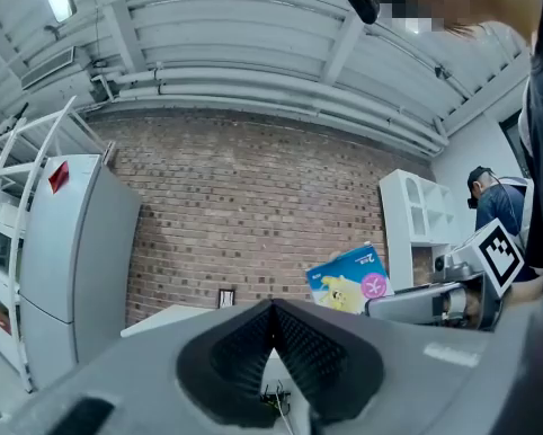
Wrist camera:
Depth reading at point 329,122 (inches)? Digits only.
64.7
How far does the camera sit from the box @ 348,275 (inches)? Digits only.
7.1
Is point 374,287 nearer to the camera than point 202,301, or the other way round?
point 374,287
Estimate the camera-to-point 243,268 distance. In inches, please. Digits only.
46.3
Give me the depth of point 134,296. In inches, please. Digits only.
38.4
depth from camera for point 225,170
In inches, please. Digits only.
52.9
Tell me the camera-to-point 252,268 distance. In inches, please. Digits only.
46.8
